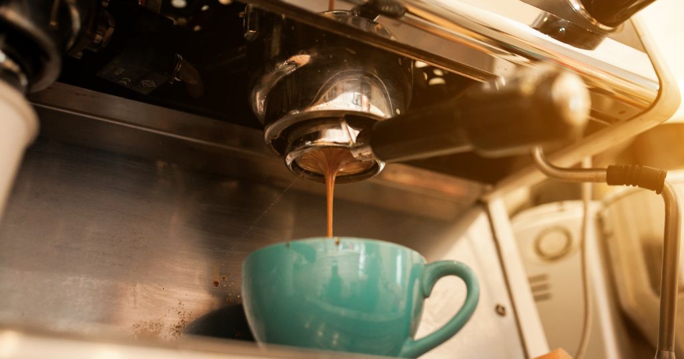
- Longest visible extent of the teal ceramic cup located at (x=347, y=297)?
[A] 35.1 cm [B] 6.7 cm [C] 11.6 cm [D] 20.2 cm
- C
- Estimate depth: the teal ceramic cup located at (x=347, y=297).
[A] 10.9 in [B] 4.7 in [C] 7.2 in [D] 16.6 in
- D
